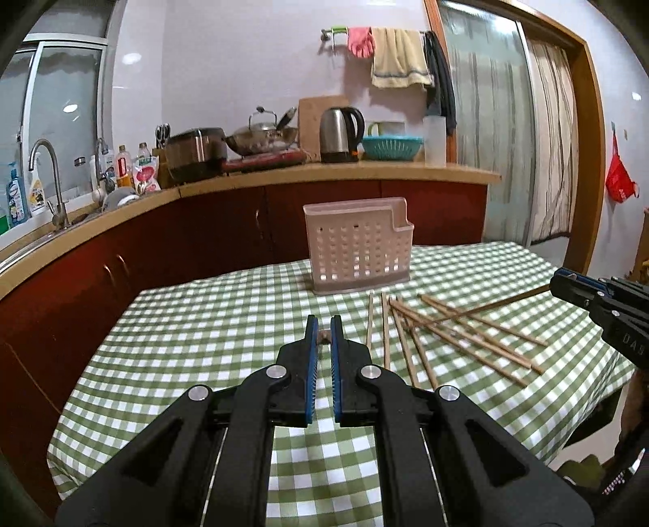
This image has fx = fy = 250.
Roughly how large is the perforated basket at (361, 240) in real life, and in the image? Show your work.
True span ≈ 15.6 cm
Edges: (356, 200), (367, 288)
Span in pixels = √((367 - 356)² + (288 - 200)²) = 89 px
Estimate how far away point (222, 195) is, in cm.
78.8
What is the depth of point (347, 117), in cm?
81.9
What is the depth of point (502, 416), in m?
0.17
